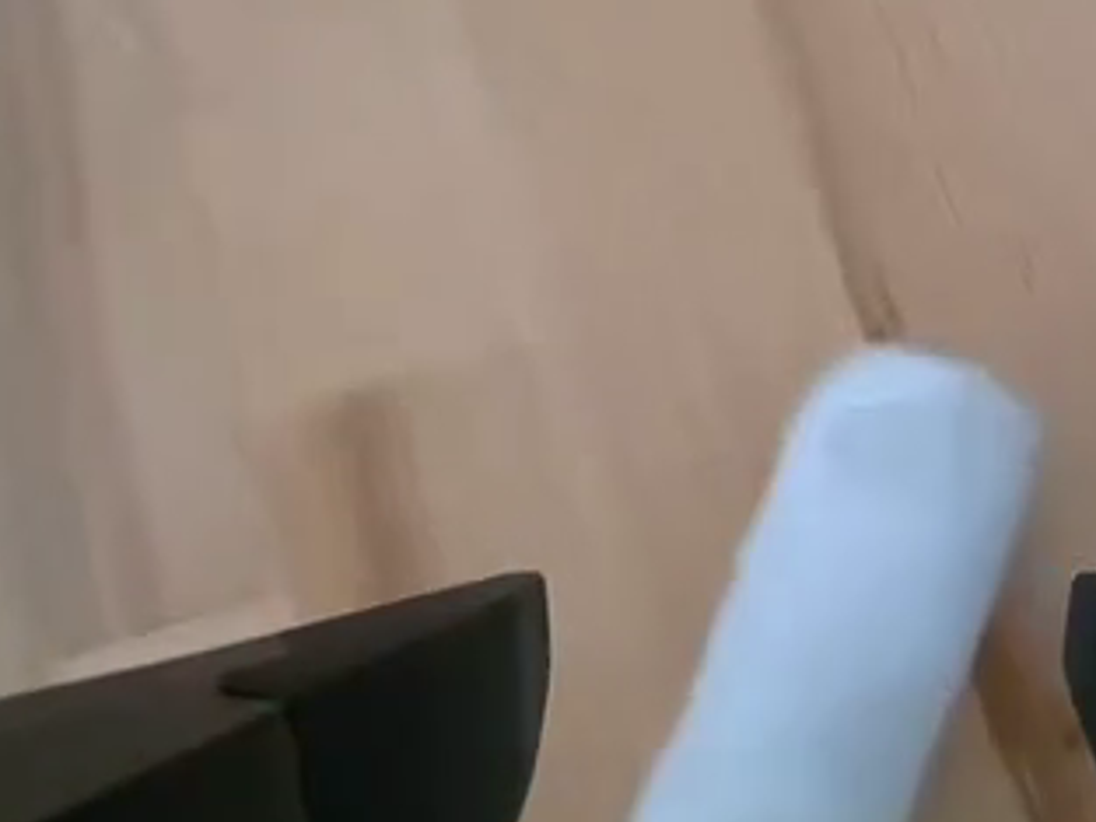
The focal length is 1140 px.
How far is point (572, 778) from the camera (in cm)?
15.9
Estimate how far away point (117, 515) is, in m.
0.177
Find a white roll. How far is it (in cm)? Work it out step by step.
Position in the image: (831, 669)
Edges: (712, 631), (945, 726)
Apparent span = sqrt((945 - 712)^2 + (726 - 631)^2) = 252 px
Actual span: about 3.3 cm
Distance = focal length * actual span / apparent span = 1140 * 3.3 / 252 = 14.9 cm
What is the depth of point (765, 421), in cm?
16.2
